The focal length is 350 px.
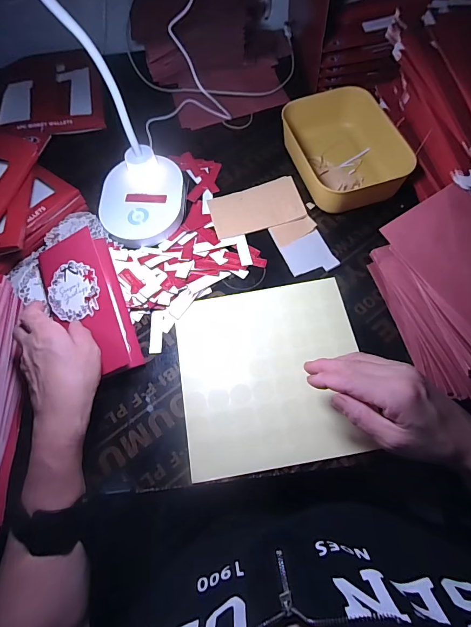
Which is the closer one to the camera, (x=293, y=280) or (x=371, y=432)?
(x=371, y=432)

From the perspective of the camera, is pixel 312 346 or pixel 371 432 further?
pixel 312 346

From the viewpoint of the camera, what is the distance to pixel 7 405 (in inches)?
15.74

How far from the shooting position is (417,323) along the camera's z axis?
401mm

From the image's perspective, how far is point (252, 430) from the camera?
0.396m

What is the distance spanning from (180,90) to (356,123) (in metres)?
0.319

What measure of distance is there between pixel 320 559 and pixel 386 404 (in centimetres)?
12.9

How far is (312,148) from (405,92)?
5.60 inches

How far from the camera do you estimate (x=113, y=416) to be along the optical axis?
1.333ft

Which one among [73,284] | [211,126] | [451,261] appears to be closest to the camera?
[451,261]

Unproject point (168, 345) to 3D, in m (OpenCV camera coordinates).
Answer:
(-0.083, 0.040, 0.438)

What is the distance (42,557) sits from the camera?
30.2cm

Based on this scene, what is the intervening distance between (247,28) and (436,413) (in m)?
0.680

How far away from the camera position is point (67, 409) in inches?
12.67

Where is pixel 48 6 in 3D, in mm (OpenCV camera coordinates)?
(-173, -285, 328)

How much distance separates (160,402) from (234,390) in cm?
8.7

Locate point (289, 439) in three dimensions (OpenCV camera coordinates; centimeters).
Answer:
(5.9, 14.0, 39.0)

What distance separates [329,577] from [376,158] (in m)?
0.539

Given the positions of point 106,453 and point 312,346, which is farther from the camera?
point 312,346

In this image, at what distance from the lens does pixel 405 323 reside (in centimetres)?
41.9

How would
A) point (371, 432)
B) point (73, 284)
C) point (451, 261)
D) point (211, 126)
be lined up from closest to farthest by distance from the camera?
point (371, 432), point (451, 261), point (73, 284), point (211, 126)

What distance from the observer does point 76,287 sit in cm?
41.4

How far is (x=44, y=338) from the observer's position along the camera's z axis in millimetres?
345
